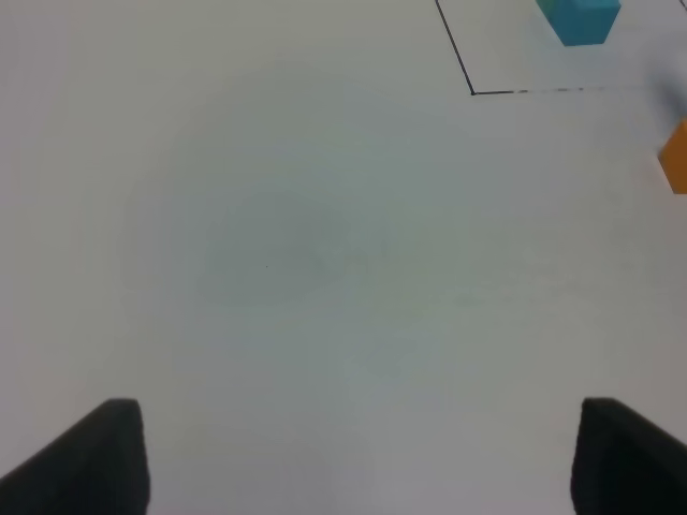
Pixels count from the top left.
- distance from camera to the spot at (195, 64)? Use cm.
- Approximately 53 centimeters.
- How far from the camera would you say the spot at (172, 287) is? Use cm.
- It's about 39 centimeters away.
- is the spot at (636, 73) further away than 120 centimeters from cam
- No
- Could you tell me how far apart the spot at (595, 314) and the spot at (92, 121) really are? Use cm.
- Roughly 37 centimeters.
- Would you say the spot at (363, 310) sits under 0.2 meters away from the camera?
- No
